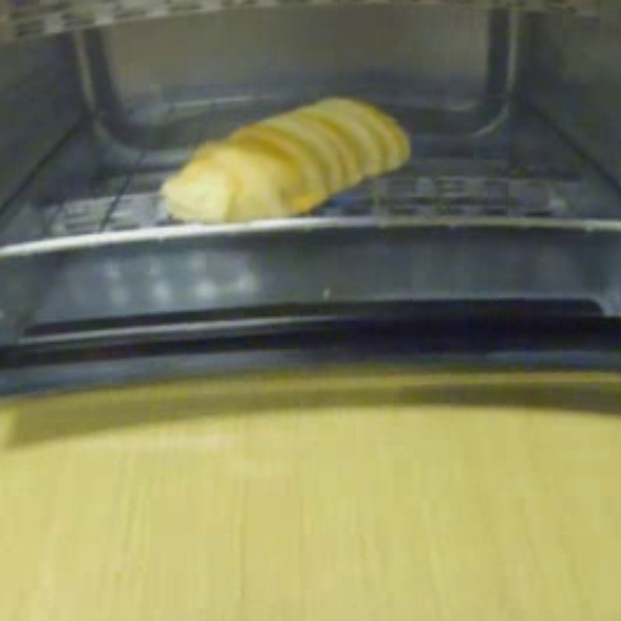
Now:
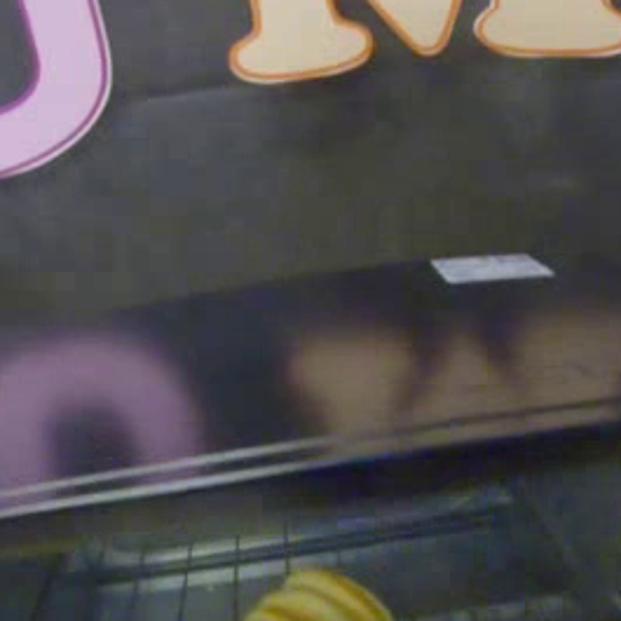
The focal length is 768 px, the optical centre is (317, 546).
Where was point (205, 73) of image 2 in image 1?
out of view
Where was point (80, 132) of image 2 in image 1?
out of view
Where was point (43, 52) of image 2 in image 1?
out of view
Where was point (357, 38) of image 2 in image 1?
out of view
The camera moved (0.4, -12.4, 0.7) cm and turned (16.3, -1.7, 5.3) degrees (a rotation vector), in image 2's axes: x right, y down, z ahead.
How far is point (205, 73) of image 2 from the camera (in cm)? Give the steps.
Same point in image 1: out of view, so can't triangulate
Depth by eye ≈ 50.5 cm
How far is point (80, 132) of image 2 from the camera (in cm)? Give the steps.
Same point in image 1: out of view, so can't triangulate
Depth by eye ≈ 53.5 cm
